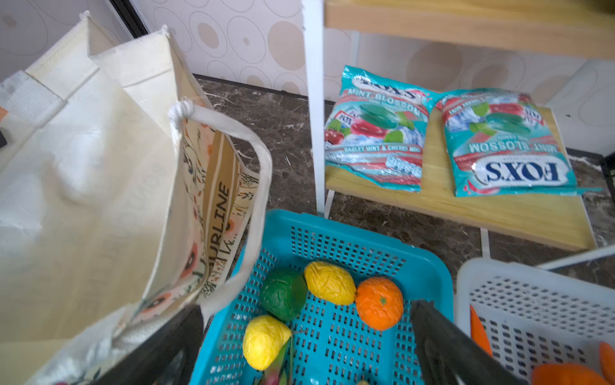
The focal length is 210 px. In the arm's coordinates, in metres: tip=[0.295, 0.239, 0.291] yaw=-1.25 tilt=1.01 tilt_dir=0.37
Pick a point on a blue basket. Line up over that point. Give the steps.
Blue basket: pixel (342, 352)
Going straight down, the gripper lands at: (318, 323)
Gap right in the image ≈ 0.034 m
Gap up in the image ≈ -0.034 m
Image right, in the arm's axes = (cos(yaw), sin(yaw)) = (cos(-1.25), sin(-1.25)) = (0.315, -0.949)
Image up, in the arm's axes = (-sin(yaw), cos(yaw)) = (0.949, 0.315)
Move = gap right * image right + gap up * image up = 0.034 * (0.315, -0.949) + (-0.034) * (0.949, 0.315) = (-0.022, -0.043) m
Goal = tip + move = (0.295, 0.239) + (-0.022, -0.043) = (0.273, 0.196) m
Distance to move = sqrt((-0.022)^2 + (-0.043)^2) = 0.048 m
Already lined up (within 0.02 m)? 0.048 >= 0.02, so no
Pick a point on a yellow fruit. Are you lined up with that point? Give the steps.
Yellow fruit: pixel (330, 281)
Going straight down, the gripper lands at: (318, 323)
Gap right in the image ≈ 0.019 m
Gap up in the image ≈ 0.048 m
Image right, in the arm's axes = (cos(yaw), sin(yaw)) = (cos(-1.25), sin(-1.25)) = (0.315, -0.949)
Image up, in the arm's axes = (-sin(yaw), cos(yaw)) = (0.949, 0.315)
Move = gap right * image right + gap up * image up = 0.019 * (0.315, -0.949) + 0.048 * (0.949, 0.315) = (0.052, -0.003) m
Goal = tip + move = (0.295, 0.239) + (0.052, -0.003) = (0.347, 0.236) m
Distance to move = sqrt(0.052^2 + (-0.003)^2) = 0.052 m
Lined up (within 0.02 m)? 0.052 >= 0.02, so no
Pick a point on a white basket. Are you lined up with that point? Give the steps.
White basket: pixel (547, 314)
Going straight down, the gripper lands at: (318, 323)
Gap right in the image ≈ 0.313 m
Gap up in the image ≈ 0.006 m
Image right, in the arm's axes = (cos(yaw), sin(yaw)) = (cos(-1.25), sin(-1.25)) = (0.315, -0.949)
Image up, in the arm's axes = (-sin(yaw), cos(yaw)) = (0.949, 0.315)
Move = gap right * image right + gap up * image up = 0.313 * (0.315, -0.949) + 0.006 * (0.949, 0.315) = (0.104, -0.295) m
Goal = tip + move = (0.295, 0.239) + (0.104, -0.295) = (0.399, -0.056) m
Distance to move = sqrt(0.104^2 + (-0.295)^2) = 0.313 m
Lined up (within 0.02 m)? 0.313 >= 0.02, so no
